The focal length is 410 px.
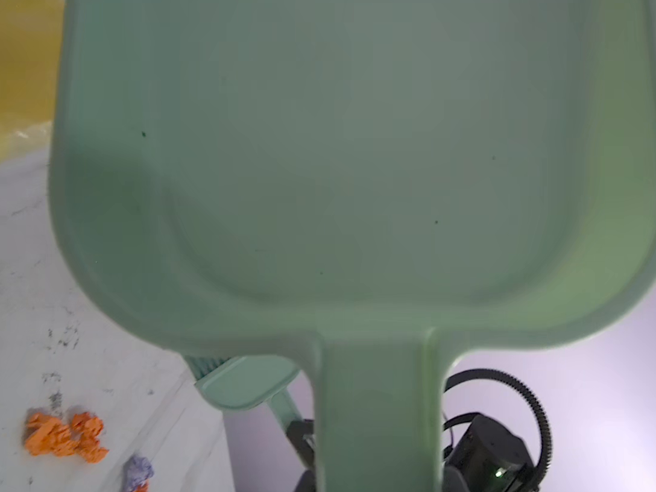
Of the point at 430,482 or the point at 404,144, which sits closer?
the point at 430,482

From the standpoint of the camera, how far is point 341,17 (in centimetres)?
13.1

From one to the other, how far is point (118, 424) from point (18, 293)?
19.2cm

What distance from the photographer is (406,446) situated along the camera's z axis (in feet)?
0.263

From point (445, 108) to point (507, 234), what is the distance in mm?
41

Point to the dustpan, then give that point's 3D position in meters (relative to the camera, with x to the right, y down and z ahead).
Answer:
[364,125], at (0.012, -0.034, 0.126)

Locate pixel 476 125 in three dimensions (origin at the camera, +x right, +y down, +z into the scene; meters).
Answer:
(0.046, -0.034, 0.121)

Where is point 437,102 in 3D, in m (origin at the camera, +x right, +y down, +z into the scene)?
(0.034, -0.041, 0.124)

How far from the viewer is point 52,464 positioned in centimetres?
45.2

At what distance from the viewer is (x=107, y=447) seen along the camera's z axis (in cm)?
52.4

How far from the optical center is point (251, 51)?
0.438 feet

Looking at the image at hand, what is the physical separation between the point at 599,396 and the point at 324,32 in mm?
838

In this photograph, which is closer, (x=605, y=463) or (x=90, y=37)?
(x=90, y=37)

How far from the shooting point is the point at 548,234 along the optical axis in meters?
0.112

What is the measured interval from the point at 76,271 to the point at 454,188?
0.319 feet

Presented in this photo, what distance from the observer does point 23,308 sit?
1.531ft

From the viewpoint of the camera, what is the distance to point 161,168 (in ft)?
0.436

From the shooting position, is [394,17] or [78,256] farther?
[394,17]

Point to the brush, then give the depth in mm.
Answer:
[245,389], 420 mm
